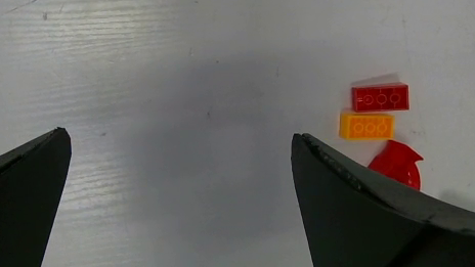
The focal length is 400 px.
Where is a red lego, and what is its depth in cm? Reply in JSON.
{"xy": [388, 96], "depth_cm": 25.5}
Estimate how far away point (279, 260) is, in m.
0.270
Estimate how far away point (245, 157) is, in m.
0.260
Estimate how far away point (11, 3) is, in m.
0.236
